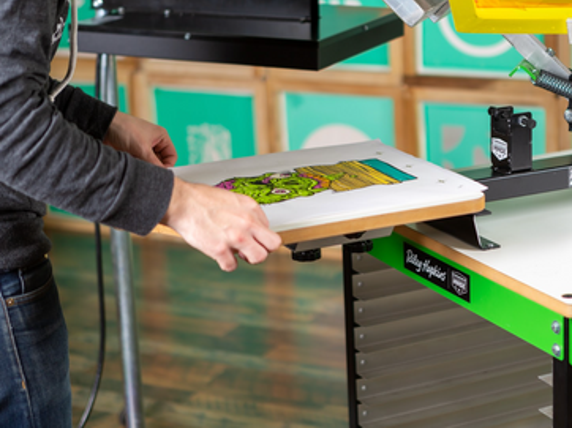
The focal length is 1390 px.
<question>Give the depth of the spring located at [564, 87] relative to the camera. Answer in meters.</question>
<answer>about 2.81 m</answer>
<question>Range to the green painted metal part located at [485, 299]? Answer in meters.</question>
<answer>about 2.56 m</answer>
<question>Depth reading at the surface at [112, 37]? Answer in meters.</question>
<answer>about 3.35 m</answer>
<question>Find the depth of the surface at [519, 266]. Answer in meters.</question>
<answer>about 2.54 m</answer>
